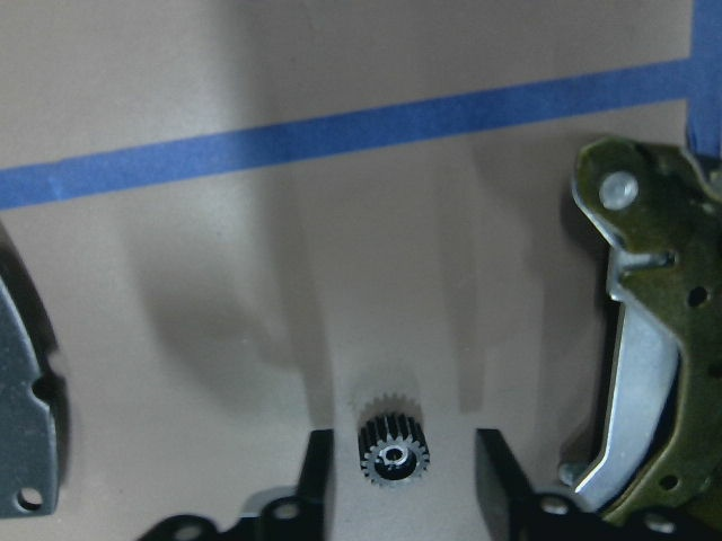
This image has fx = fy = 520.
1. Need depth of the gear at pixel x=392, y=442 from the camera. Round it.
The camera is 16 centimetres from the gear at pixel x=392, y=442.
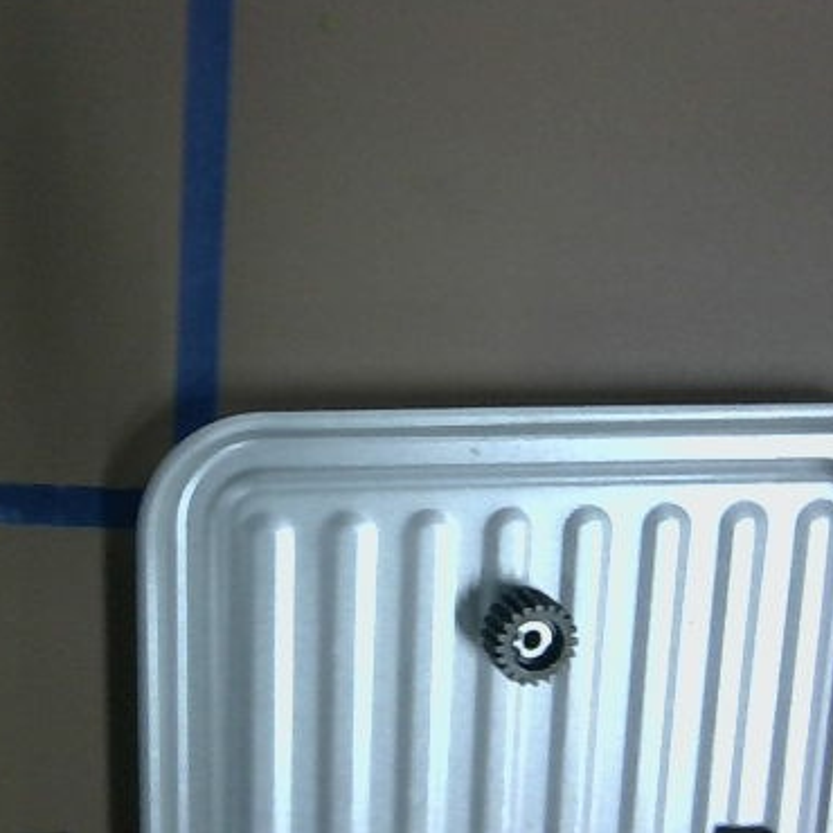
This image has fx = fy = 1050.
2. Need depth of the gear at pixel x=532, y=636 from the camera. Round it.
The camera is 26 centimetres from the gear at pixel x=532, y=636.
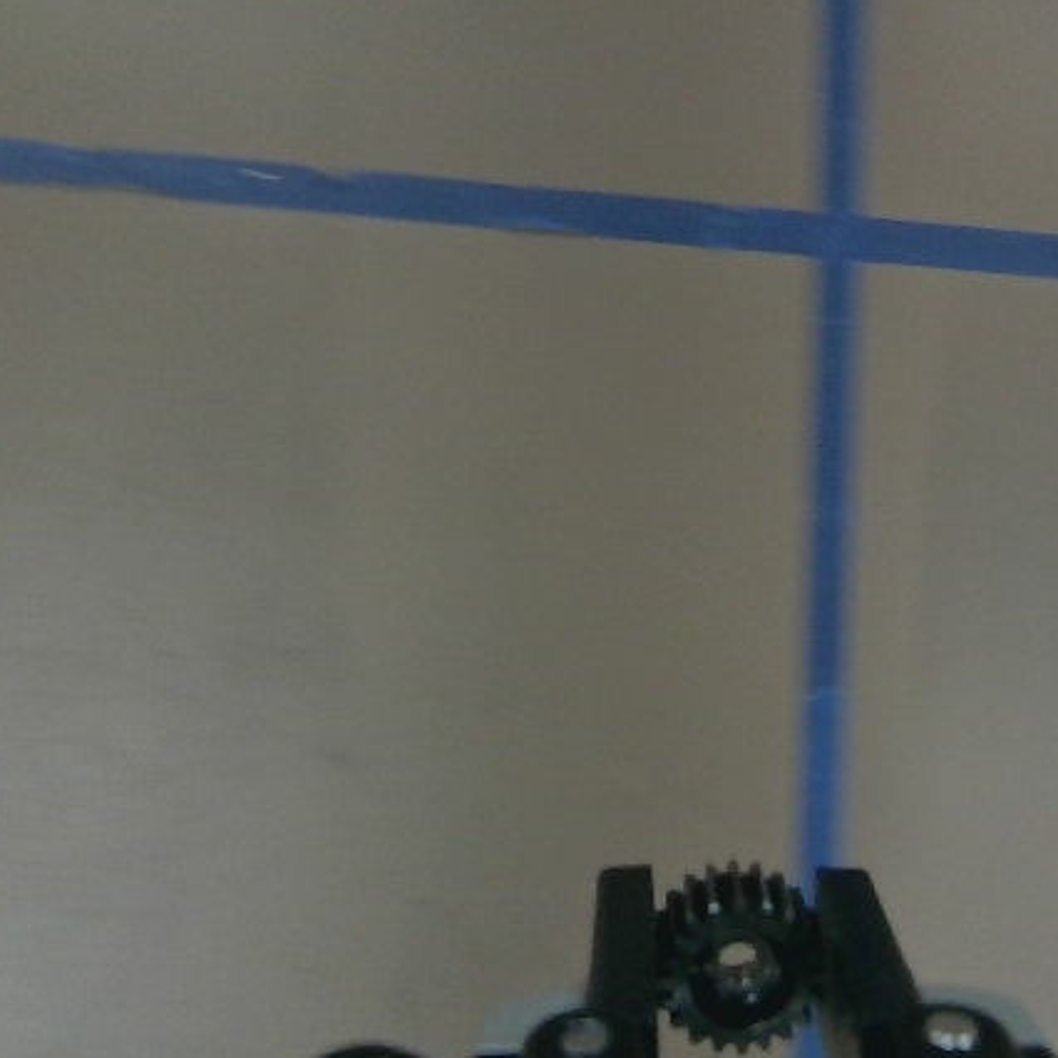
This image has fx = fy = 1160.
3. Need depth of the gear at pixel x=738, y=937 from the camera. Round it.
The camera is 14 centimetres from the gear at pixel x=738, y=937.
